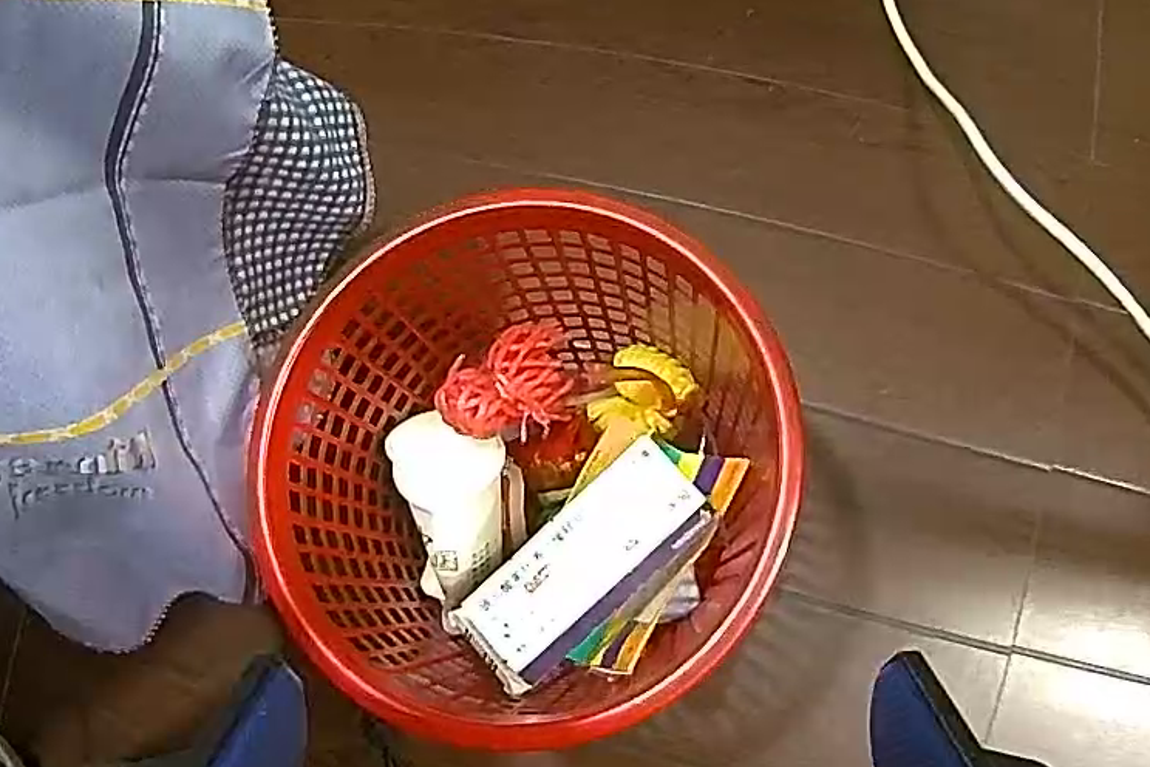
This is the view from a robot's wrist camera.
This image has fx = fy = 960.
1. Give three numbers, x, y, z, in centimetres: the position of the red netting scrap relative to the camera, with axes x forward, y left, z up.
(41.6, 3.6, 2.1)
2. pos of the crumpled white cup relative to cam, x forward, y left, z up, in centimetres
(39.9, 5.9, -2.8)
